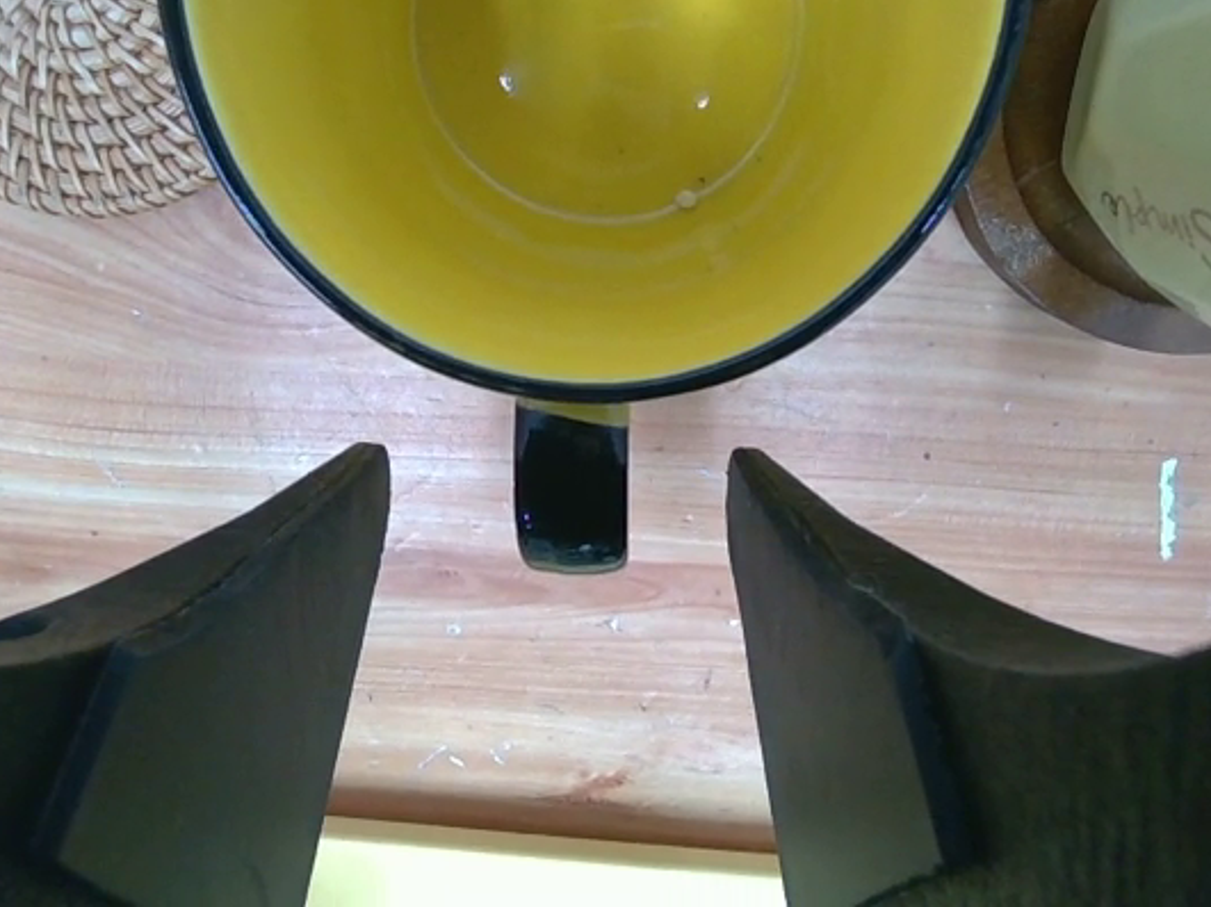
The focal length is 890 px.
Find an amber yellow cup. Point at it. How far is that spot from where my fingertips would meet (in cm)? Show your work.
Where the fingertips would meet: at (554, 471), depth ≈ 14.9 cm
Amber yellow cup: at (591, 99), depth ≈ 17.3 cm
Forward = object depth - fingertip depth = 17.3 - 14.9 = 2.4 cm
Right of the fingertips ≈ 0.6 cm
Down from the fingertips ≈ -6.9 cm
Straight-line distance = sqrt(forward^2 + right^2 + down^2) = sqrt(2.4^2 + 0.6^2 + (-6.9)^2) = 7.3 cm
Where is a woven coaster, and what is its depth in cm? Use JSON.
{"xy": [19, 62], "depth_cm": 17.7}
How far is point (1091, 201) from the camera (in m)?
0.15
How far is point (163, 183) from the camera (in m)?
0.18
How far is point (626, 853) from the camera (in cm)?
23.2
